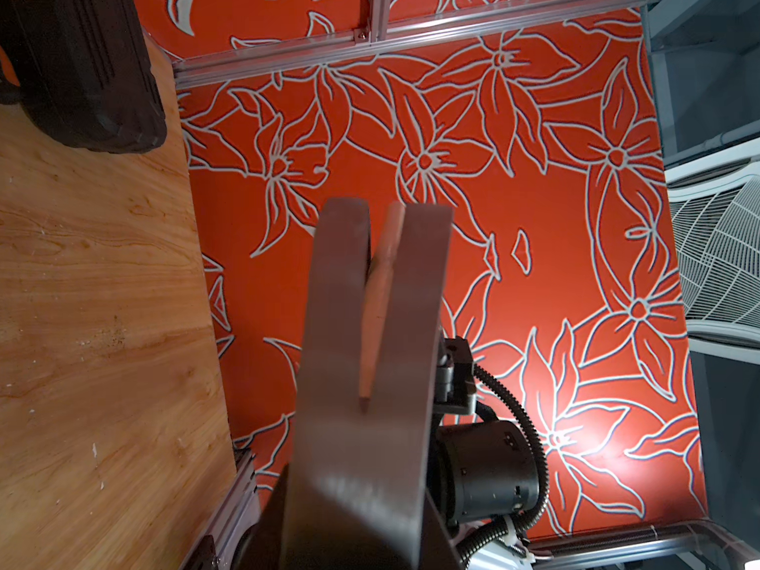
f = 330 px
Prompt: What is the Euclidean distance from the gripper fingertips to the black tool case at (73, 44) in m?
Response: 0.406 meters.

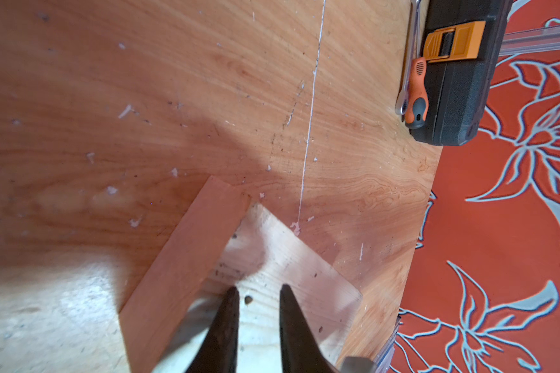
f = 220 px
Prompt: What is the Euclidean distance from the gripper fingertips to the wood block at (230, 245) in m?
Response: 0.026 meters.

